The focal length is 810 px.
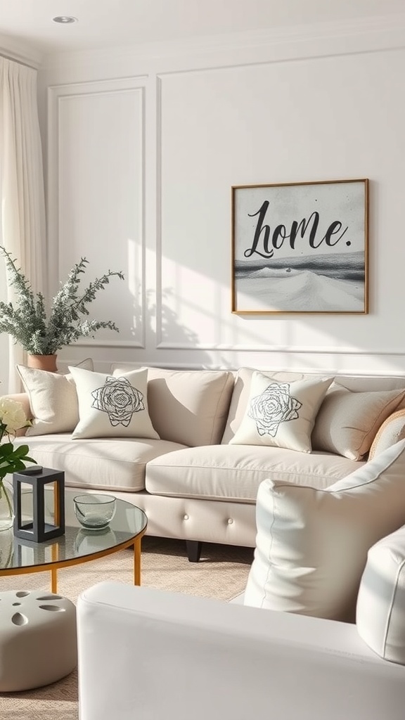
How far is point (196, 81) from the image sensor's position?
487 centimetres

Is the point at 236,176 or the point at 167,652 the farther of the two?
the point at 236,176

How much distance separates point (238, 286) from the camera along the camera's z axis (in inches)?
189

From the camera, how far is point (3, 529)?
2723mm

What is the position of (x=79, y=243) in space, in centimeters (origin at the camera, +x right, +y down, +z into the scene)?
(-80, -76, 526)

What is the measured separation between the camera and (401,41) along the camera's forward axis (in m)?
4.36

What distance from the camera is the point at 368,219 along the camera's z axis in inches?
176

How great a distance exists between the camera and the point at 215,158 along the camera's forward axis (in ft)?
15.9

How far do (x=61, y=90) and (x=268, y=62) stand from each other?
4.68ft

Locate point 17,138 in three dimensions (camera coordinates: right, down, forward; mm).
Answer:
(-1166, -1392, 5082)

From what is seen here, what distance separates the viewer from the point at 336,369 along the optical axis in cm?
458

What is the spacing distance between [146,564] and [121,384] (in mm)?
970

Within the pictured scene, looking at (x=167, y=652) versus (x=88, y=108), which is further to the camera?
(x=88, y=108)

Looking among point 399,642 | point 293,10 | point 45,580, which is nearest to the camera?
point 399,642

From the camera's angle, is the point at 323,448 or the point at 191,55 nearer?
the point at 323,448

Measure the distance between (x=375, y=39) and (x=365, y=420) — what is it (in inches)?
84.3

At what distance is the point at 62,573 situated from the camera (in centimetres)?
367

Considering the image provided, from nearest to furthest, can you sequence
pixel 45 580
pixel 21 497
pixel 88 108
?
1. pixel 21 497
2. pixel 45 580
3. pixel 88 108

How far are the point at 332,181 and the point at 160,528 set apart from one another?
2.15 meters

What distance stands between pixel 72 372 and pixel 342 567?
3078 mm

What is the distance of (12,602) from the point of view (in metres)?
2.62

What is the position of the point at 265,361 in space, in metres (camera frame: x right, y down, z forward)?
(0.37, 0.01, 4.77)

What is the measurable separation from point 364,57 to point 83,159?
187 centimetres
